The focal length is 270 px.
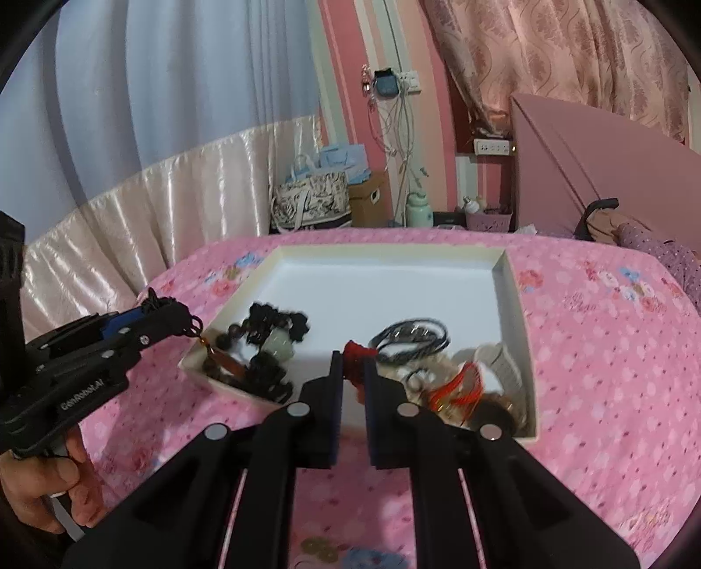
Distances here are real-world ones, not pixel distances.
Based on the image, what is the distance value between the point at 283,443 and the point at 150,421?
0.896 feet

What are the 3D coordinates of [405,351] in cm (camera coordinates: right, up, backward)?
(4.5, -5.2, -21.4)

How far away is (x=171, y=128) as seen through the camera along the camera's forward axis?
406mm

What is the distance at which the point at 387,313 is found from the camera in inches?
11.43

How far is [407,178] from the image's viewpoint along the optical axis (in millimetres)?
1034

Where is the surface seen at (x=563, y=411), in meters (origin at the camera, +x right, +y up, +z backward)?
(0.173, -0.100, -0.151)

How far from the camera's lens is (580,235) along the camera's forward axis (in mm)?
730

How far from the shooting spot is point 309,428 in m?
0.07

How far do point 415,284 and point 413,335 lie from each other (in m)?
0.10

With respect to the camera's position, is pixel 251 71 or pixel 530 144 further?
pixel 530 144

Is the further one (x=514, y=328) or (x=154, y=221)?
(x=154, y=221)

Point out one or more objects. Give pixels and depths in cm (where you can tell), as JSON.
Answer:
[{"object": "red knotted tassel", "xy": [357, 352], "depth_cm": 12.4}, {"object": "brown teardrop pendant", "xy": [224, 363]}, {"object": "pale green stone", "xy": [281, 344], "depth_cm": 25.4}, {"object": "red string", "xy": [460, 390]}, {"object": "white tray", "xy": [386, 250], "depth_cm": 34.7}, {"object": "dark bangle", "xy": [412, 337]}]

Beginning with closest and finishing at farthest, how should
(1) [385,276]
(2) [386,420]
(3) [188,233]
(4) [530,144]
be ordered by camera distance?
(2) [386,420] < (1) [385,276] < (3) [188,233] < (4) [530,144]

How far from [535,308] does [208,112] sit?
2.445 ft

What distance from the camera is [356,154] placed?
1.00 meters

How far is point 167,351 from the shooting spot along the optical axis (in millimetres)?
294

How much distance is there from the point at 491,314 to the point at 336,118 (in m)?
1.04

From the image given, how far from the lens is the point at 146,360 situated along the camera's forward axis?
283 millimetres
